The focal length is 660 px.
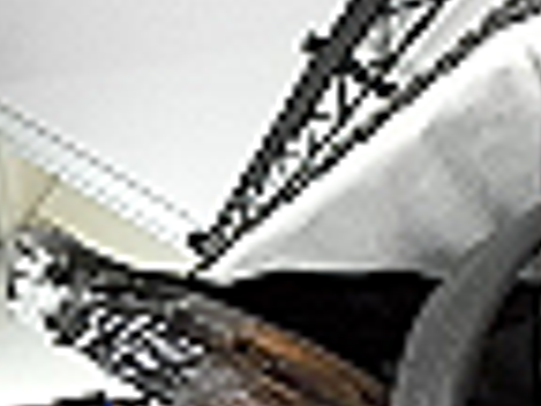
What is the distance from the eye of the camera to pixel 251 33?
996mm

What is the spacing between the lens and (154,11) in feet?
3.50

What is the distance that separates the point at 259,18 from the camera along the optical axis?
0.96 meters

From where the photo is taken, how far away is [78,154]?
1.65 meters

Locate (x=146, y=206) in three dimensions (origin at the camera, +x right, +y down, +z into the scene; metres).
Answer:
(-0.313, 0.011, 1.698)

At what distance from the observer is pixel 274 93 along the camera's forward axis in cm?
108.7

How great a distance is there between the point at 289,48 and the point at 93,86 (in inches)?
20.93

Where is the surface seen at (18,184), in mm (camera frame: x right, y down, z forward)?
(-896, -65, 2413)

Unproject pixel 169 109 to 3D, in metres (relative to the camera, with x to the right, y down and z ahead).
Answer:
(-0.193, -0.180, 1.289)

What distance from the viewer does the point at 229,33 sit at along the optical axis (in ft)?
3.35

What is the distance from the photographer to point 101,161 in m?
1.64

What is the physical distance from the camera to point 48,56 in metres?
1.33

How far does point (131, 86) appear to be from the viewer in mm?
1283
